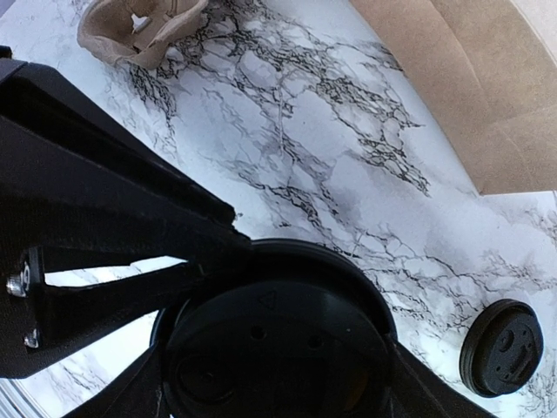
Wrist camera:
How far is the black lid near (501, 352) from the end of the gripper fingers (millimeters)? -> 209 mm.
